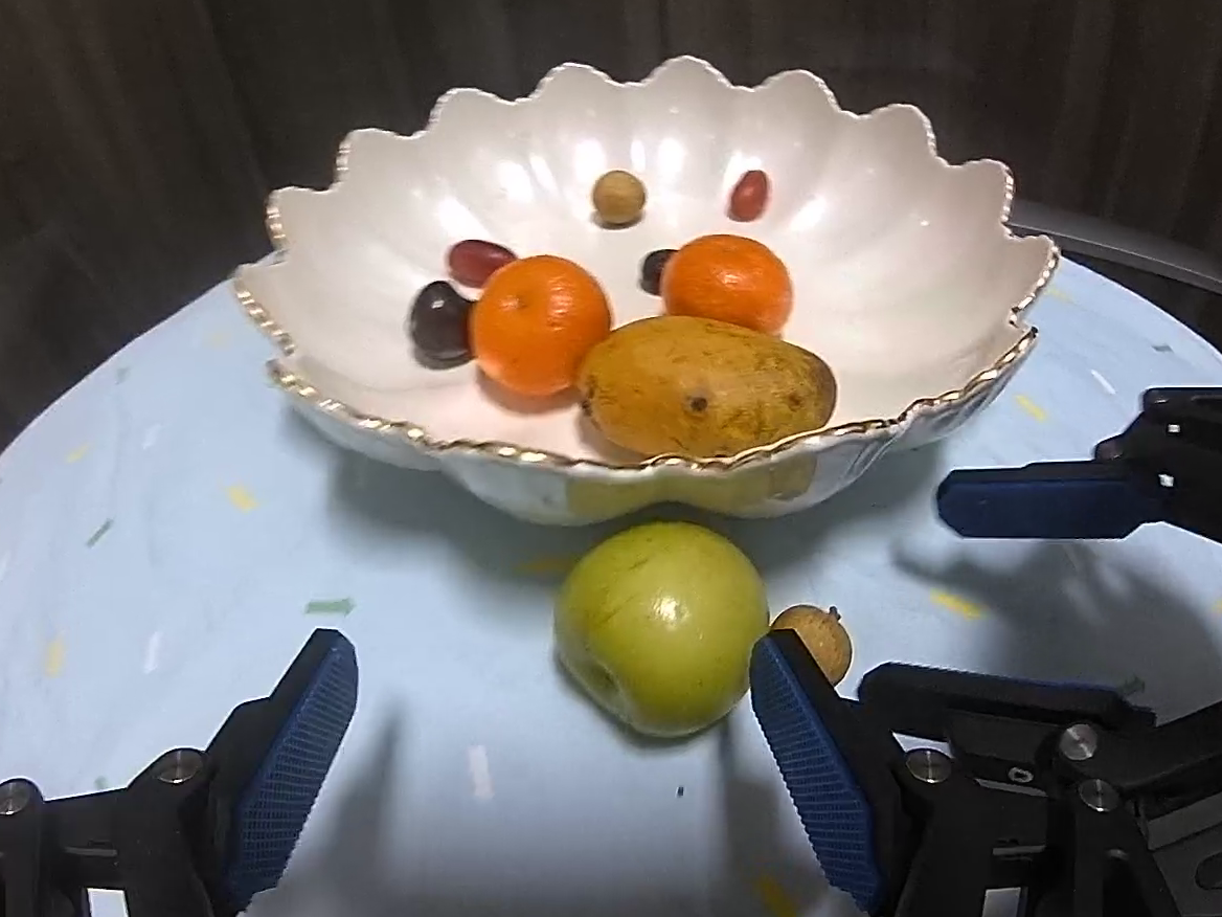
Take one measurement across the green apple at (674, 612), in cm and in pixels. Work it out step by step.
True size: about 4.7 cm
Endpoints: (596, 704), (732, 544)
Apparent size = sqrt((732 - 596)^2 + (704 - 544)^2) = 210 px
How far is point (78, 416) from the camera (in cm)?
26.9
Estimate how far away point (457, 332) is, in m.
0.226
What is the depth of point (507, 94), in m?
0.443
